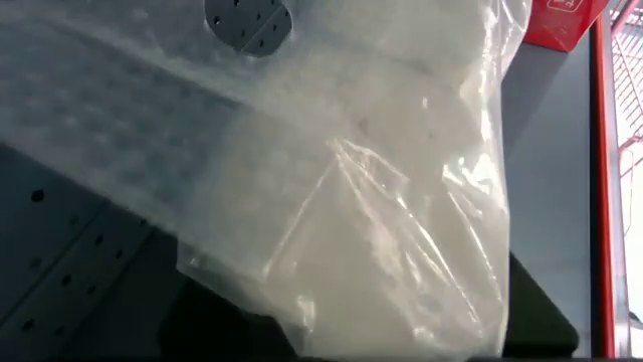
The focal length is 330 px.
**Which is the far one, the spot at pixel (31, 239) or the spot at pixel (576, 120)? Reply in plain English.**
Between the spot at pixel (31, 239) and the spot at pixel (576, 120), the greater distance from the camera belongs to the spot at pixel (576, 120).

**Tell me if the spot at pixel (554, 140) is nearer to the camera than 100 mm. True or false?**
False.

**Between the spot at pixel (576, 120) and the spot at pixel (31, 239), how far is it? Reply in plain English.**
A straight line from the spot at pixel (31, 239) to the spot at pixel (576, 120) would be 395 mm long.

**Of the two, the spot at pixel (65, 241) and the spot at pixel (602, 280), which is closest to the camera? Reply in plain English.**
Of the spot at pixel (65, 241) and the spot at pixel (602, 280), the camera is closer to the spot at pixel (65, 241).

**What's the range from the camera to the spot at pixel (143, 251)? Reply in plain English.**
The spot at pixel (143, 251) has a depth from the camera of 227 mm.

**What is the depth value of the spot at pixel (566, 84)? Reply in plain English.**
Seen from the camera, the spot at pixel (566, 84) lies at a depth of 309 mm.

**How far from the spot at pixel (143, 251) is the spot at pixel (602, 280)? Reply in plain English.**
The spot at pixel (602, 280) and the spot at pixel (143, 251) sit about 313 mm from each other.

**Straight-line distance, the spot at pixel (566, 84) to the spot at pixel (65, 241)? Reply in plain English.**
The distance separating the spot at pixel (566, 84) and the spot at pixel (65, 241) is roughly 408 mm.

